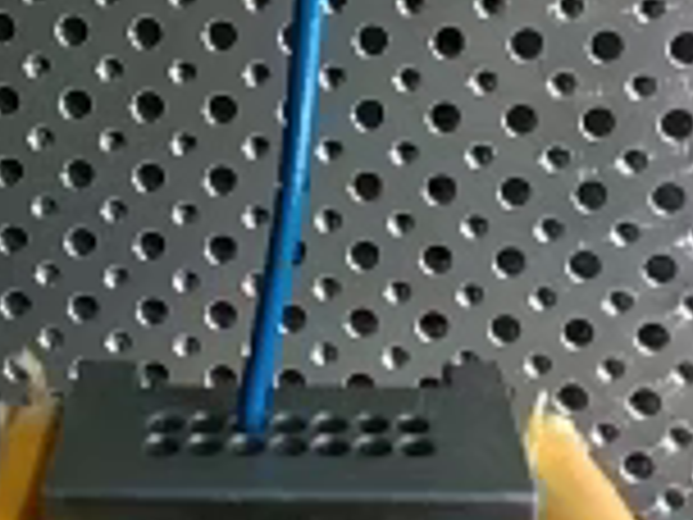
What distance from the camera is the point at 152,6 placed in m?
0.360

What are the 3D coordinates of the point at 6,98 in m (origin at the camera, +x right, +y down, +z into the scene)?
(-0.094, -0.045, 0.376)

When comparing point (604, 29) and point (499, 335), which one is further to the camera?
point (499, 335)

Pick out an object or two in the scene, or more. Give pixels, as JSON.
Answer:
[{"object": "blue cable", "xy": [303, 134]}, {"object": "dark connector", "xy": [289, 467]}]

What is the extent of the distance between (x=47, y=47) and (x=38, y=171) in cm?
3.5

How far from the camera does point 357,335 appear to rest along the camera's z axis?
0.389 m

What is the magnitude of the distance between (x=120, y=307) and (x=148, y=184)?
37 millimetres

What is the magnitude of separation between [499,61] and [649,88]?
4.0cm

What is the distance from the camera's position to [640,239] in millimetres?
375

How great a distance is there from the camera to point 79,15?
362 millimetres

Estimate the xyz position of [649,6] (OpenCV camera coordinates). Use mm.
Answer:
(78, -65, 358)

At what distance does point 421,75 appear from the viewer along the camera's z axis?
0.363 m

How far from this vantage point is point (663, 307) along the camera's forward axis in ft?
1.251

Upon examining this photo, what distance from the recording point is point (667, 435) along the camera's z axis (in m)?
0.395

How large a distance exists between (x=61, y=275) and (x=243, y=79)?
0.079 metres

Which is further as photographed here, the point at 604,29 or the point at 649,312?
the point at 649,312

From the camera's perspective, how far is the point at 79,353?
39.6cm

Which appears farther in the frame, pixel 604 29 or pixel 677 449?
pixel 677 449
